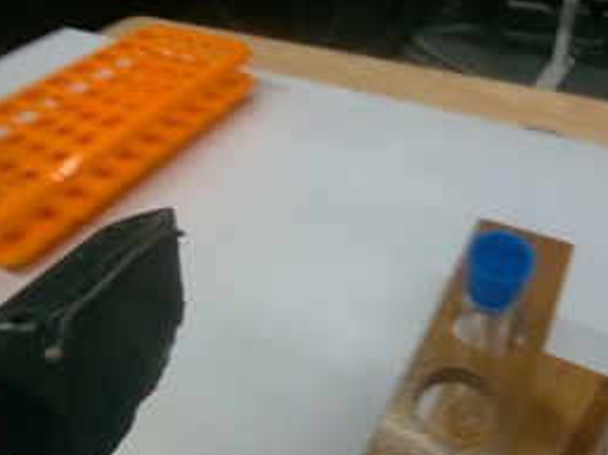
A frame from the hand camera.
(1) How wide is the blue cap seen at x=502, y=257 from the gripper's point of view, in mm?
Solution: The physical width of the blue cap seen at x=502, y=257 comes out to 15 mm.
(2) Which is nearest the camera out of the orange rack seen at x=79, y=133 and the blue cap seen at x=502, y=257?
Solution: Between the orange rack seen at x=79, y=133 and the blue cap seen at x=502, y=257, the one closer to the camera is the blue cap.
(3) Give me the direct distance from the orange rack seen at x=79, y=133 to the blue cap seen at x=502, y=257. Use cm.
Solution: The distance of the orange rack seen at x=79, y=133 from the blue cap seen at x=502, y=257 is about 30.7 cm.
